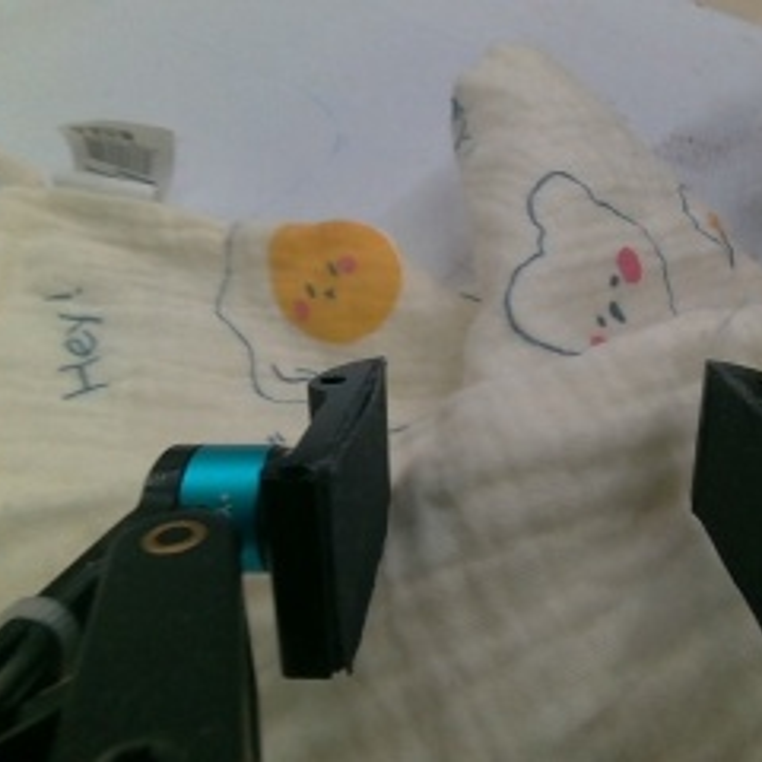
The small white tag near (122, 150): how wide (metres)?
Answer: 0.016 m.
